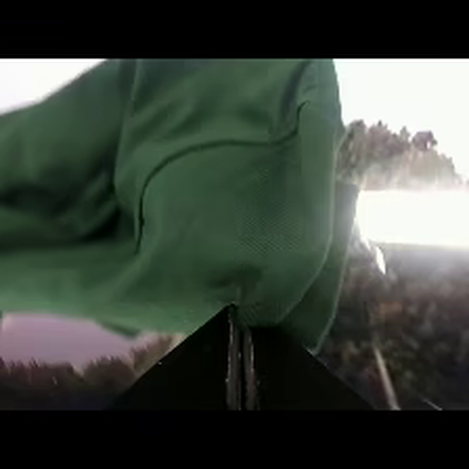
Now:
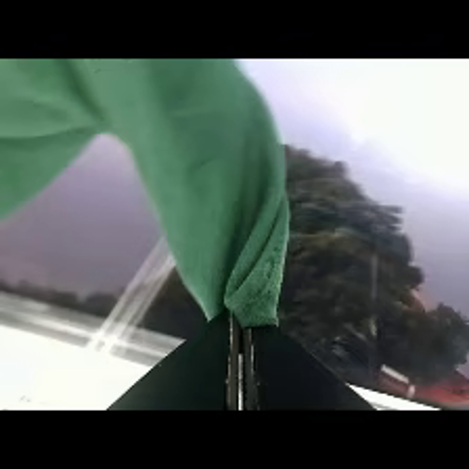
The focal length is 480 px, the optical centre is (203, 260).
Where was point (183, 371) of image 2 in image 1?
on the gripper
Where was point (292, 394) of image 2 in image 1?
on the gripper
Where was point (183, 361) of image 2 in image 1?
on the gripper
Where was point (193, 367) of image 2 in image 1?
on the gripper
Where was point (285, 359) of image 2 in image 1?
on the gripper
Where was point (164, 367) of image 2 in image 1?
on the gripper
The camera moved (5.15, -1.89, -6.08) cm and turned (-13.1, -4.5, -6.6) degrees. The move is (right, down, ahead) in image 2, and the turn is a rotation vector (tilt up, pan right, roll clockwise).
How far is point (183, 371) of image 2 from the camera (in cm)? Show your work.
Match in image 1: it moves with the camera, so can't triangulate
Estimated depth ~ 11.9 cm
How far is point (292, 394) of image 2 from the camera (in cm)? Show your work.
Match in image 1: it moves with the camera, so can't triangulate
Estimated depth ~ 11.0 cm
